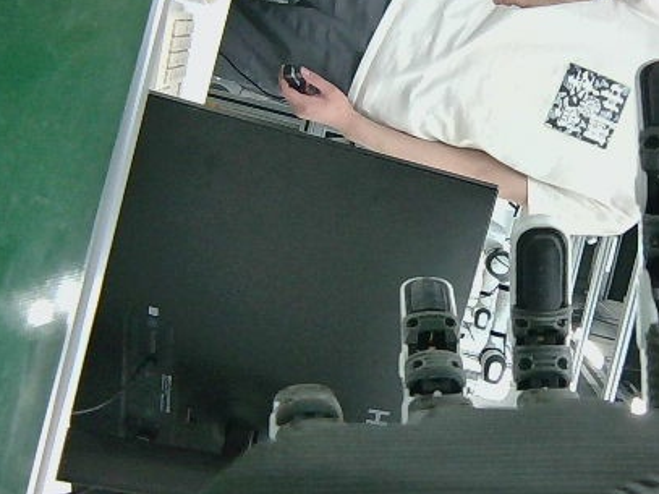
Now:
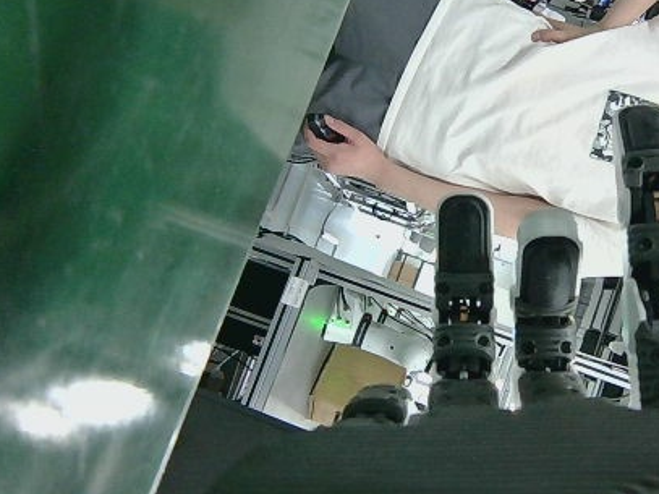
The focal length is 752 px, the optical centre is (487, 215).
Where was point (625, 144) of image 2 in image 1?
moved
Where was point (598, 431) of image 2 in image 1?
on the gripper
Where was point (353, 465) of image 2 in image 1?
on the gripper
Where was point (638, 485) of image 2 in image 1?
on the gripper
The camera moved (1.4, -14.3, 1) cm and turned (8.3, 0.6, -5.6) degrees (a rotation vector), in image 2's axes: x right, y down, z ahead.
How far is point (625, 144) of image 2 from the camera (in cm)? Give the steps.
Match in image 1: it moved, so can't triangulate
Depth ≈ 19.4 cm
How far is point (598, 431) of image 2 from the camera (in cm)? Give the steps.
Match in image 1: it moves with the camera, so can't triangulate
Depth ≈ 9.2 cm
